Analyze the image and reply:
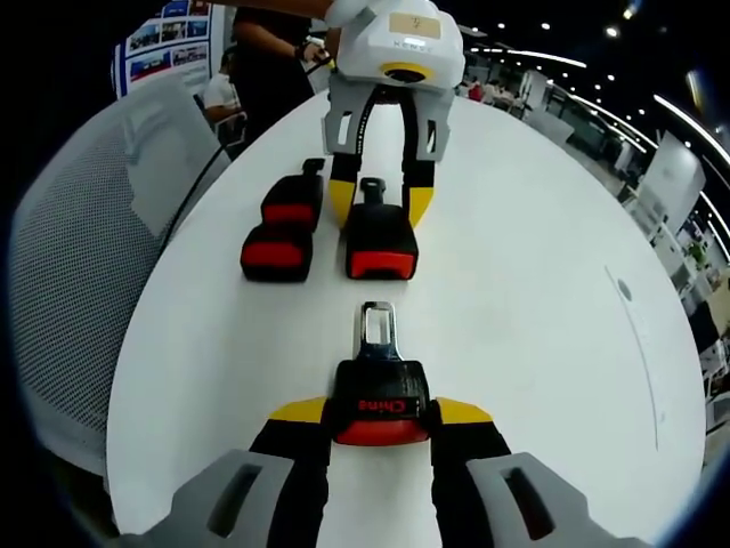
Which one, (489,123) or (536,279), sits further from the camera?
(489,123)

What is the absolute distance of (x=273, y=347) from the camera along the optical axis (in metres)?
0.146

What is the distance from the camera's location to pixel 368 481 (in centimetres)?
10.3

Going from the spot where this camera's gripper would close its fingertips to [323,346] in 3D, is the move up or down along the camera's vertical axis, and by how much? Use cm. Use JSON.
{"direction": "up", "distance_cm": 2.0}

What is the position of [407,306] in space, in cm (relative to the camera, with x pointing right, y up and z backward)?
(2.5, -1.8, -17.5)

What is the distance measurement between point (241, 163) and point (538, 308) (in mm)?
420

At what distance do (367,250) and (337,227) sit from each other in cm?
6.9

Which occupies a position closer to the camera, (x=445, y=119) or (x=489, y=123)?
(x=445, y=119)

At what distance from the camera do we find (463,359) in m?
0.154

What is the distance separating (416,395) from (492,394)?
0.228 ft

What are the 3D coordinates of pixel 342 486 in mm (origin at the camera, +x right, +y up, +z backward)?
(-17, -114, -99)

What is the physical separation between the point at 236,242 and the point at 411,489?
235 mm

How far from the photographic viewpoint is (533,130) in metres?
0.847

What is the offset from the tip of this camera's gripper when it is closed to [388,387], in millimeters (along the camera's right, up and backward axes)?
(4, 10, 13)

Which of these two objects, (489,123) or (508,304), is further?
(489,123)

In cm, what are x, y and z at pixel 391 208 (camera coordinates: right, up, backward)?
(1.6, 6.3, -20.0)

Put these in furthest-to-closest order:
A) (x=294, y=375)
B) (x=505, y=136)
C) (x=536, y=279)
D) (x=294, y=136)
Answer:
(x=505, y=136), (x=294, y=136), (x=536, y=279), (x=294, y=375)

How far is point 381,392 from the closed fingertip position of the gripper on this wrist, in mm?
18

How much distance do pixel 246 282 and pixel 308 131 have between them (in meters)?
0.351

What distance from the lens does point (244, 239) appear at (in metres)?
0.201

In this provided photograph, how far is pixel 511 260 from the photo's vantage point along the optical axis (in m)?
0.219

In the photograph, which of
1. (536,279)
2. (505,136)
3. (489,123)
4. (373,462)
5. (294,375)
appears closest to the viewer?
(373,462)

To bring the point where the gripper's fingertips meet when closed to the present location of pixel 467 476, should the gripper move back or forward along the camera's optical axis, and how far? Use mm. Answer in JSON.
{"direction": "back", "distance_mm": 78}

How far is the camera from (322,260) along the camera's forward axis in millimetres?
193

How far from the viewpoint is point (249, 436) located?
109mm

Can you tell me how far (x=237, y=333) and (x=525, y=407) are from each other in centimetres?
21.1

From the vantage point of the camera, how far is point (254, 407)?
120 millimetres
